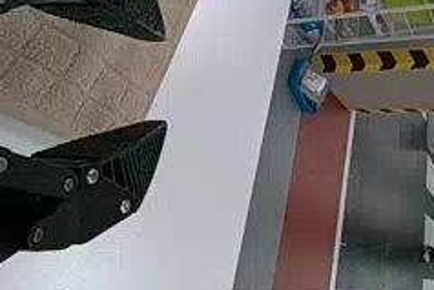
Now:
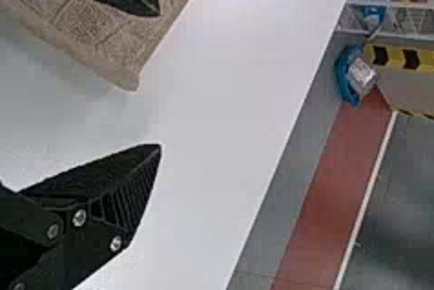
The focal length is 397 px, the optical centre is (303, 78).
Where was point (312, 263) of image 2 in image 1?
[304, 272]
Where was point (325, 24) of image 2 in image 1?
[269, 64]
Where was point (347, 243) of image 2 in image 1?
[333, 246]
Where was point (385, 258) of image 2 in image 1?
[373, 251]
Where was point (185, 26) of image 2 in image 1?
[168, 95]
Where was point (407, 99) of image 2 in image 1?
[361, 98]
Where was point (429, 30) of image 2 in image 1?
[367, 32]
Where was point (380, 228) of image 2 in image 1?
[362, 224]
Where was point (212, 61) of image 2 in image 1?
[191, 115]
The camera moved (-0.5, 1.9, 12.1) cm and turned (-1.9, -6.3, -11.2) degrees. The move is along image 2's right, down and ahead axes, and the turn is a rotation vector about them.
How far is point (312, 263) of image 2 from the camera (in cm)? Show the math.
Match in image 1: (304, 272)
Lens distortion: small
With the camera's turn undone = (304, 272) rotated by (1.9, 6.3, 11.2) degrees = (311, 257)
Shift in y = 257 − 263 = -6 px, too small to triangulate
Depth by eye ≈ 243.0 cm
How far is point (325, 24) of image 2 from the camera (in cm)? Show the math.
Match in image 1: (269, 64)
Lens distortion: small
With the camera's turn undone = (269, 64) rotated by (1.9, 6.3, 11.2) degrees = (317, 49)
Shift in y = 49 − 24 = 25 px
Pixels from centre = 49 − 78 = -29 px
Depth = (focal length × move down − pixels from centre × move ahead) / shift = (397 × 1.9 − (-29) × 12.1) / 25 = (754.3 − (-350.9)) / 25 = 1105.2 / 25 = 44.2 cm
